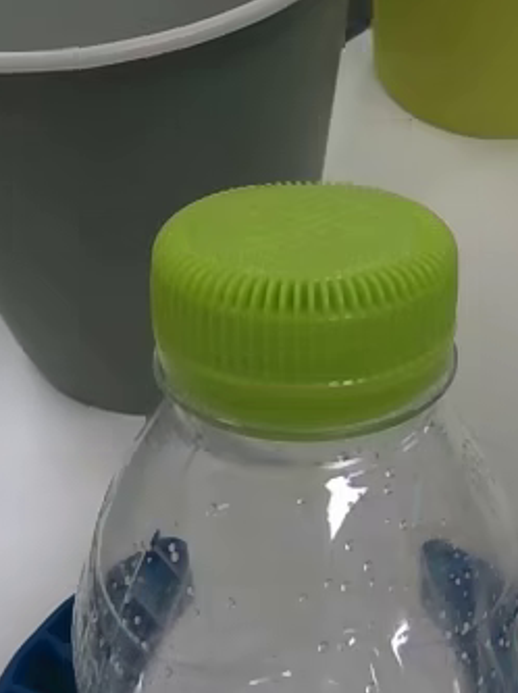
Could you work out the distance between the spot at pixel 213,150 and the spot at pixel 111,217 (metres)? -> Approximately 0.041 metres
Could you work out the distance between the spot at pixel 15,204 and the spot at pixel 59,177 (metres)? -> Approximately 0.024 metres
Could you work out the distance between the spot at pixel 281,180 and the spot at pixel 502,346 (metres)? -> Approximately 0.183 metres
Of the spot at pixel 15,204 and the spot at pixel 502,346, which has the smaller depth? -> The spot at pixel 15,204
depth from camera for the spot at pixel 311,111
I need it in metres. -> Approximately 0.293 metres
Estimate the camera's range to the spot at pixel 281,180. I need it in metres. -> Approximately 0.309 metres
